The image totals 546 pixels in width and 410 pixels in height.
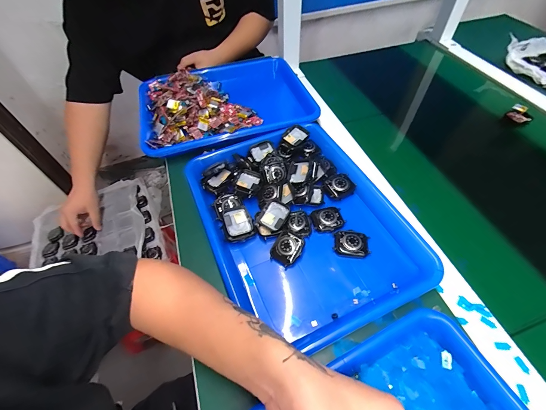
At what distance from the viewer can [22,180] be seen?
3.253ft

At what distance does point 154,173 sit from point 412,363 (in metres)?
1.432

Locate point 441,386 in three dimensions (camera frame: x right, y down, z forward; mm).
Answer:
(170, 183, 270)

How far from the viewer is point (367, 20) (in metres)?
1.128

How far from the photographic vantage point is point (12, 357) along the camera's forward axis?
213mm

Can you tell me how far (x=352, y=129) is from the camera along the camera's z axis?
36.98 inches

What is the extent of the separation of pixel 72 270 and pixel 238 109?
373 mm

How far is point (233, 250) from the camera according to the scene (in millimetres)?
364

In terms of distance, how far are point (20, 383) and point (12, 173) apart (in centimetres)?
108.1

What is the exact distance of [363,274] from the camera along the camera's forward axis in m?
0.345

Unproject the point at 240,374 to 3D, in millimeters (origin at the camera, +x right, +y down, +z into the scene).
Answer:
(-27, 143, 226)

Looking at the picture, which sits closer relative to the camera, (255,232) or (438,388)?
(438,388)

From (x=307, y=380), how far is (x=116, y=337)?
25.8 cm

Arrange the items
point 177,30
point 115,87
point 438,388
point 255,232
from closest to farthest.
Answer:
point 438,388 → point 255,232 → point 177,30 → point 115,87

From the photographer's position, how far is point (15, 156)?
950 mm

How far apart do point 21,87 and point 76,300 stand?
109.2cm

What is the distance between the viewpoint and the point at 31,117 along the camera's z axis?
1.036 meters

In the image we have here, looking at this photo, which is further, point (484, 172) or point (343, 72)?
point (484, 172)

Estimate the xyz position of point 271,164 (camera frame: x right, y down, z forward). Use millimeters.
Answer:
(-3, -65, 425)

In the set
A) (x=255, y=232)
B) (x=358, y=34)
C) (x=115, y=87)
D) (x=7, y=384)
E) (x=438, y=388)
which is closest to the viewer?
(x=7, y=384)

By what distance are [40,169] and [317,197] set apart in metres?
1.133

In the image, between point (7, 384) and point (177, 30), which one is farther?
point (177, 30)

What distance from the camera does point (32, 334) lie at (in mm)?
222
